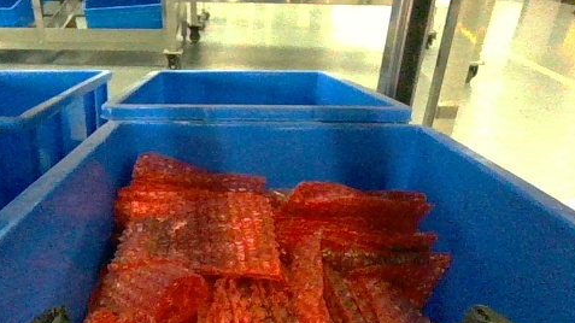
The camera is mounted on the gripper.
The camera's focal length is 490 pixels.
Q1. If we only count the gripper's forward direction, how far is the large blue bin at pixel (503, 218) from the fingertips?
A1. ~22.8 centimeters

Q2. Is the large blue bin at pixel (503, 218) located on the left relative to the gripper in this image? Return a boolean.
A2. False

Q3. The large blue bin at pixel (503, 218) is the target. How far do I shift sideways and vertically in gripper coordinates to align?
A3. 19.6 centimeters right; 11.1 centimeters down

